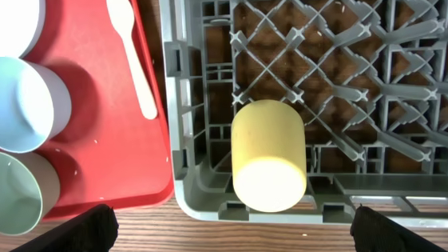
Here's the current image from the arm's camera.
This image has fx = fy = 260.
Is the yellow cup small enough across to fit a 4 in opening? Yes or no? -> Yes.
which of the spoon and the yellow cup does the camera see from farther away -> The spoon.
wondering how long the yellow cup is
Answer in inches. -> ~3.6 in.
